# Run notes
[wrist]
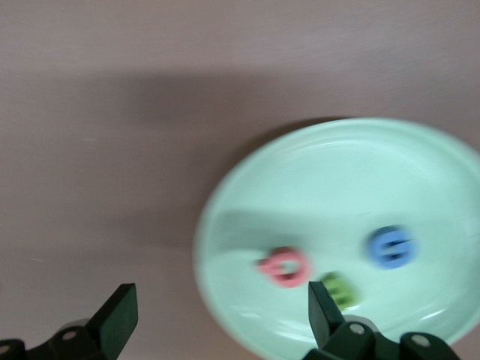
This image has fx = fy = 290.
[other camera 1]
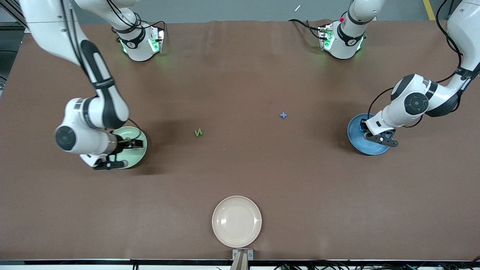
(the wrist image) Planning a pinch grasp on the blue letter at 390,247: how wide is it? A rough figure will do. 28 millimeters
